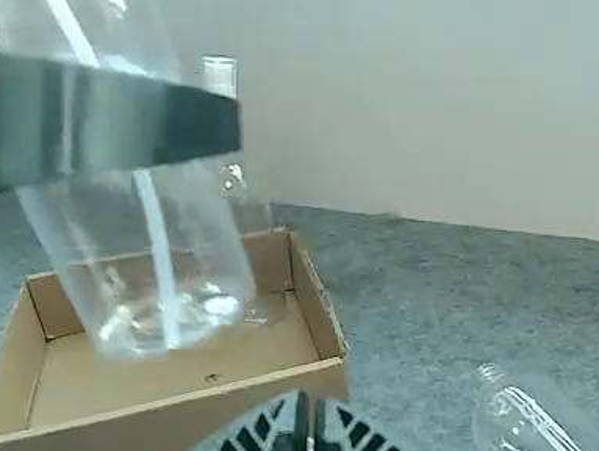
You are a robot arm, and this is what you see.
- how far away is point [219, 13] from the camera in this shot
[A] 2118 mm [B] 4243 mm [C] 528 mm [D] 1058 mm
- [C]
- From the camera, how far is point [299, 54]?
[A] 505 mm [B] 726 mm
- [A]
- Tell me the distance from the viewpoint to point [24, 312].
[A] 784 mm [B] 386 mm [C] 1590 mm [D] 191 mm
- [B]
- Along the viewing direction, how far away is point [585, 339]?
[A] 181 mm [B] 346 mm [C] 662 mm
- [B]
